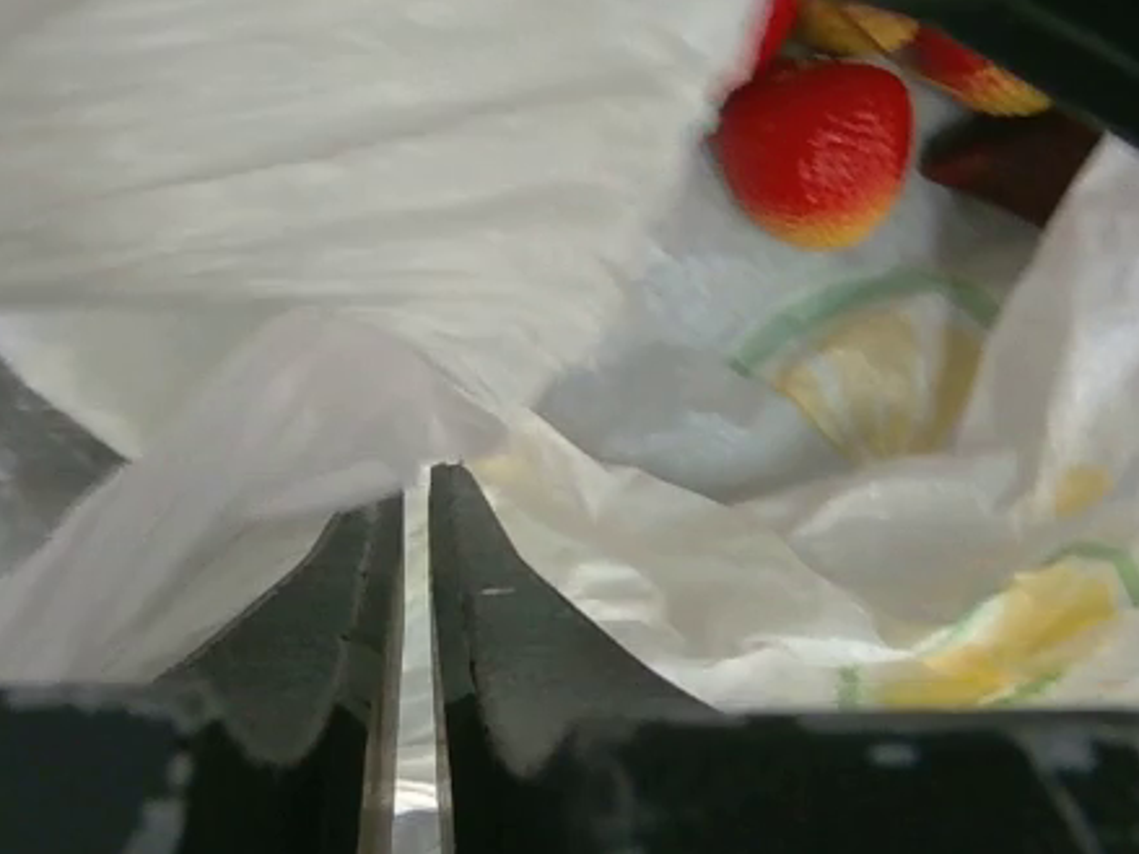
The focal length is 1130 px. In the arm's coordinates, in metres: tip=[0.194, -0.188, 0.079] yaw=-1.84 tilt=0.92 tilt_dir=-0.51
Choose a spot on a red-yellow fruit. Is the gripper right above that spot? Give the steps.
Red-yellow fruit: pixel (813, 128)
Going straight down, the gripper lands at: (315, 452)
Offset right in the image ≈ 0.089 m
Offset up in the image ≈ 0.061 m
Image right, in the arm's axes = (cos(yaw), sin(yaw)) = (cos(-1.84), sin(-1.84)) = (-0.266, -0.964)
Image up, in the arm's axes = (-sin(yaw), cos(yaw)) = (0.964, -0.266)
Move = offset right × image right + offset up × image up = 0.089 × (-0.266, -0.964) + 0.061 × (0.964, -0.266) = (0.035, -0.102) m
New position = tip + move = (0.194, -0.188) + (0.035, -0.102) = (0.229, -0.290) m
Length of the move = √(0.035² + (-0.102)²) = 0.108 m
Lined up (within 0.02 m)? 0.108 ≥ 0.02, so no
